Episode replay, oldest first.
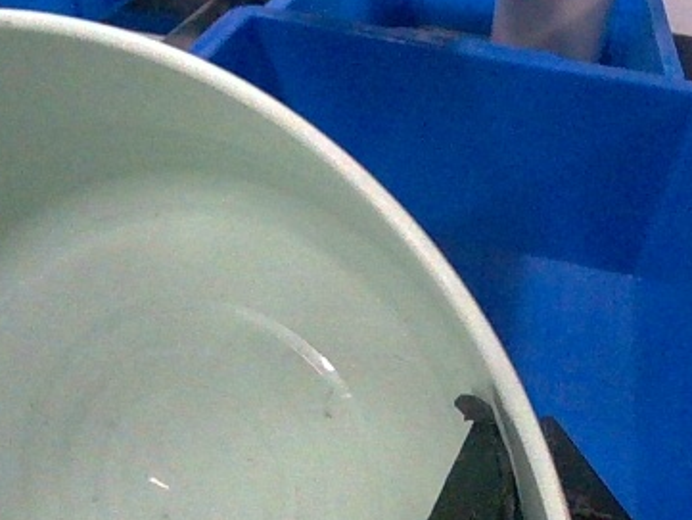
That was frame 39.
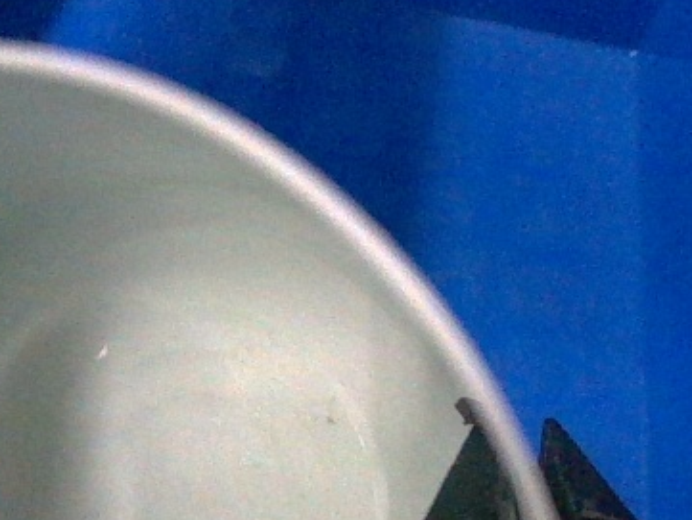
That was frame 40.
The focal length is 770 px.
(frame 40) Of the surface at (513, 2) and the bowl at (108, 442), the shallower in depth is the bowl at (108, 442).
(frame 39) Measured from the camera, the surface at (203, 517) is 11.8cm away.
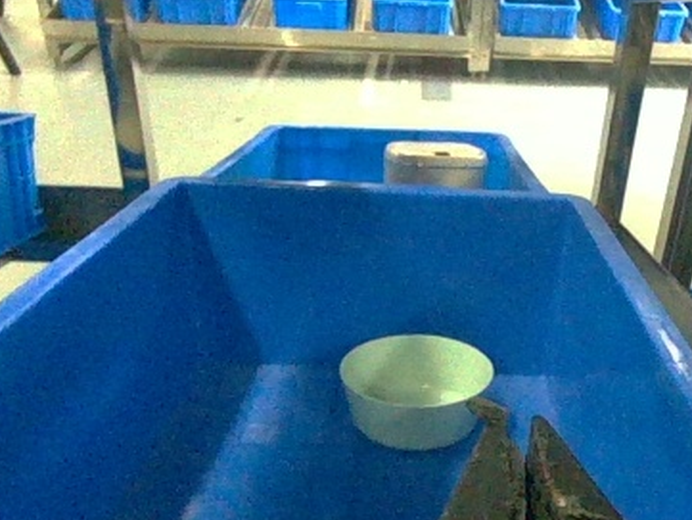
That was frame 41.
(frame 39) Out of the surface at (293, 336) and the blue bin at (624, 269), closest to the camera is the surface at (293, 336).
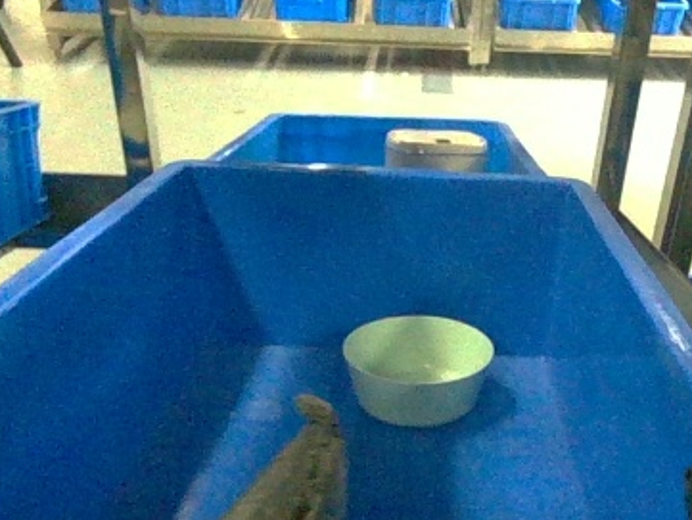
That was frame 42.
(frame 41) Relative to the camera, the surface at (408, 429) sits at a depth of 56.0cm.
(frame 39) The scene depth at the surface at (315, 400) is 11.1cm.
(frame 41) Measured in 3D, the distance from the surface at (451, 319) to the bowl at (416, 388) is 7.2cm.
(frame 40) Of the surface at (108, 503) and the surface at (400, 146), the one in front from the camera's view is the surface at (108, 503).
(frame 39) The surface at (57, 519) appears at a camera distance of 12.4cm.
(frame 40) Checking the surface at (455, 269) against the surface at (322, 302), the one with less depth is the surface at (322, 302).
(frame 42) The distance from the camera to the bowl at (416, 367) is 64.9cm.
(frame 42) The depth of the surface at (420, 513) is 49.7cm.
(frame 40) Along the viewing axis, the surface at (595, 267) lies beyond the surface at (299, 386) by 19.4cm.
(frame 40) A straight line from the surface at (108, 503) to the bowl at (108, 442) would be 0.9cm long.
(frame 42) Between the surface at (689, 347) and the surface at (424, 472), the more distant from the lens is the surface at (424, 472).
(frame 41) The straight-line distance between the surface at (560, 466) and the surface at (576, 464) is 0.2cm.
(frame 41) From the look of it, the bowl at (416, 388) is 64.1cm from the camera.
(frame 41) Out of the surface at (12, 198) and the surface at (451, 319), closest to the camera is the surface at (451, 319).
